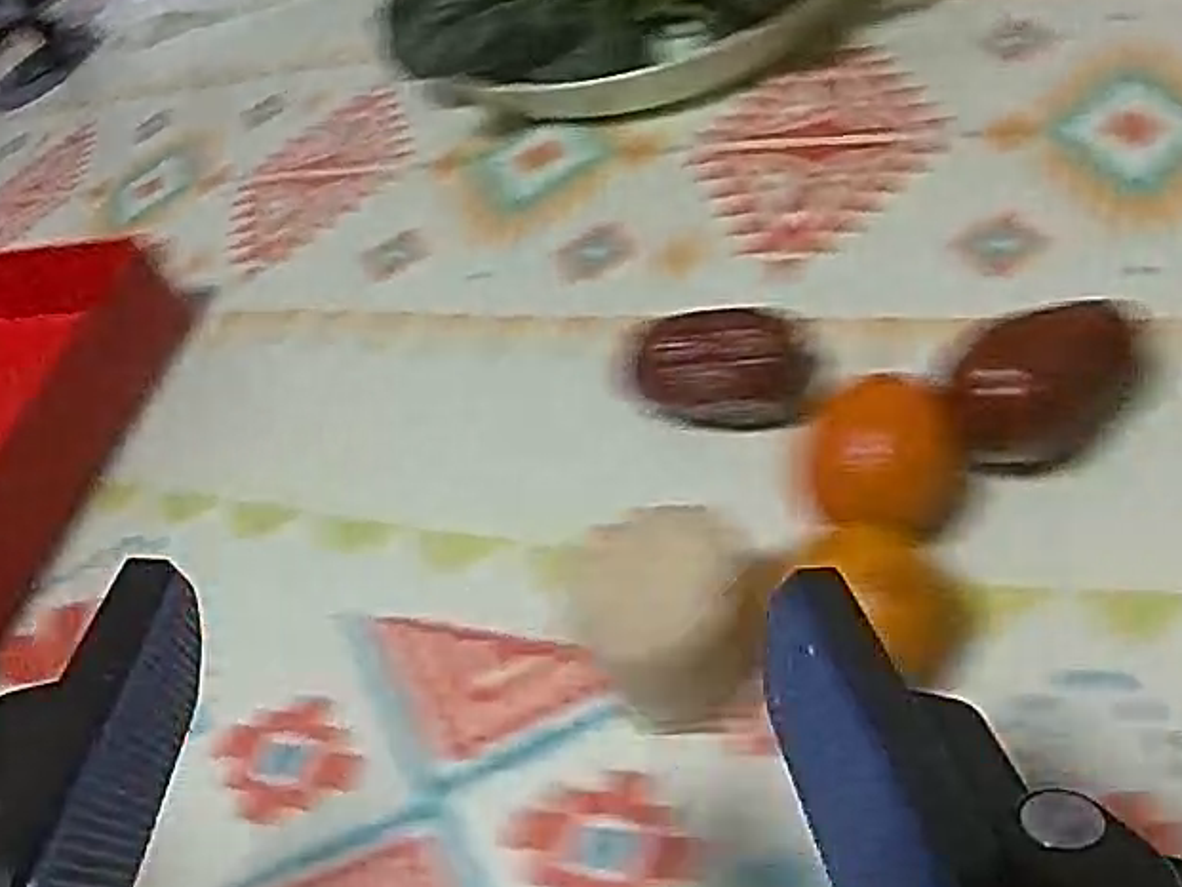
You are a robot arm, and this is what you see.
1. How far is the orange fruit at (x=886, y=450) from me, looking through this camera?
207 mm from the camera.
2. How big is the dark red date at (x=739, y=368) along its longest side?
It's 43 mm long.
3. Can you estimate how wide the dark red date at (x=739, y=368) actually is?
My estimate is 26 mm.
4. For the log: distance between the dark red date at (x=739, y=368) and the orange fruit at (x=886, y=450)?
Looks like 47 mm.
